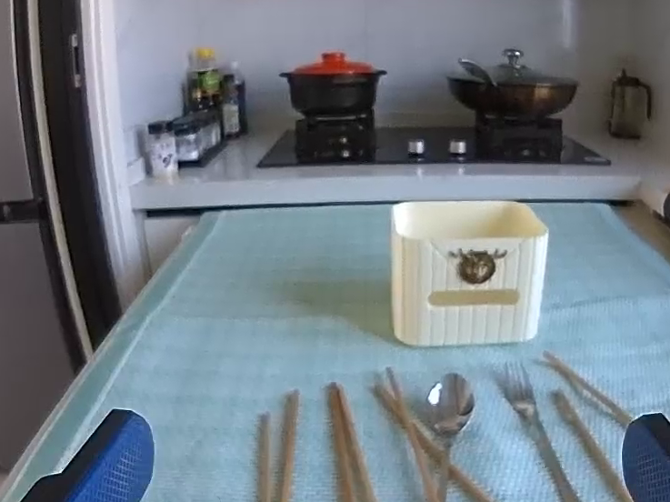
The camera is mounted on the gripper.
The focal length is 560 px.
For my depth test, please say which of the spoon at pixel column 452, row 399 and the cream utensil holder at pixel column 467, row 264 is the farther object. The cream utensil holder
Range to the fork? 0.533 m
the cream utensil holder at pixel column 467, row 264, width 0.159 m
